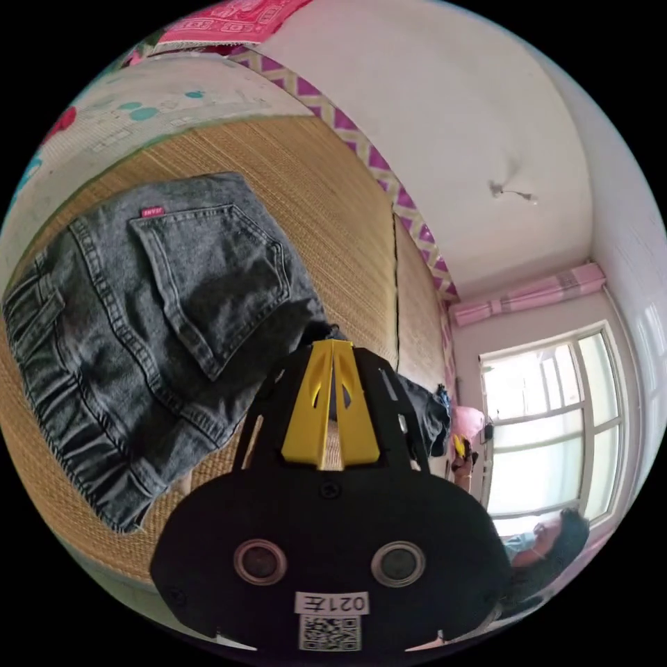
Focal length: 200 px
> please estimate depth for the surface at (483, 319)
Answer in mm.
2001 mm
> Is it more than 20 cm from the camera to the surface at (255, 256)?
yep
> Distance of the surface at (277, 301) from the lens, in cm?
28 cm
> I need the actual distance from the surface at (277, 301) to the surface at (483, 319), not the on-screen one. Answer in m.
2.58 m
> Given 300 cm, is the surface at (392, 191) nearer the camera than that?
yep
